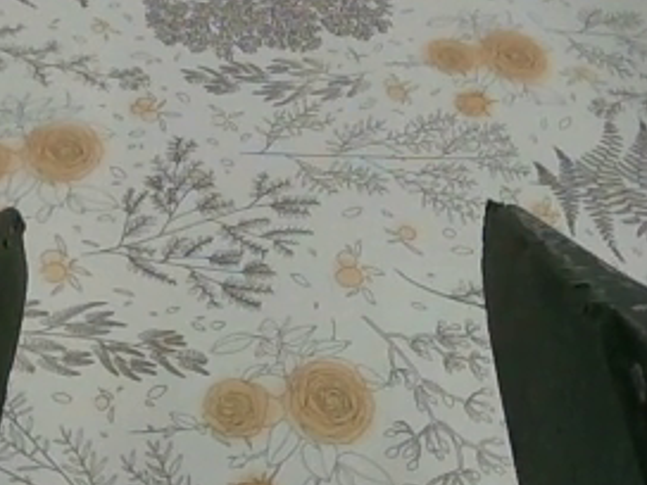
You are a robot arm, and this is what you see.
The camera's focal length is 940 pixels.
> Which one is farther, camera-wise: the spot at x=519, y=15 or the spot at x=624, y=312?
The spot at x=519, y=15.
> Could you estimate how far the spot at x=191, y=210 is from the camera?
Around 0.460 m.
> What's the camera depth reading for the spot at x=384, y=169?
Around 0.499 m.
